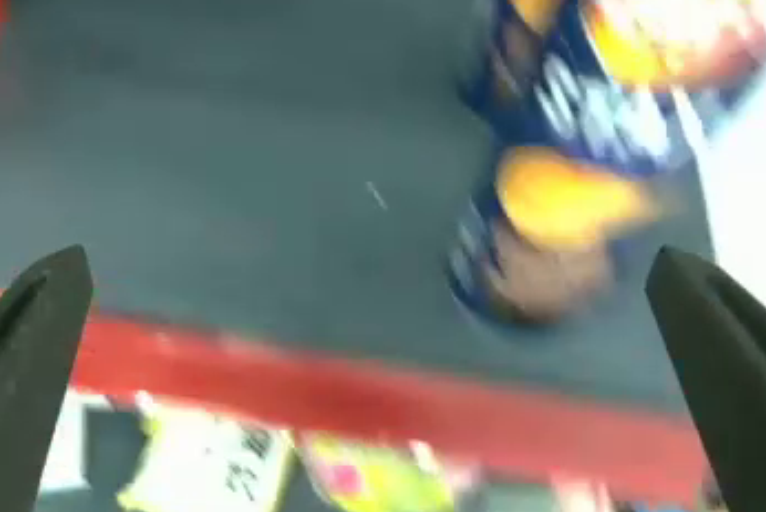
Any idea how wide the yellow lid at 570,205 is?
4.2 cm
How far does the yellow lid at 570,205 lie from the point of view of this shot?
23.4 cm
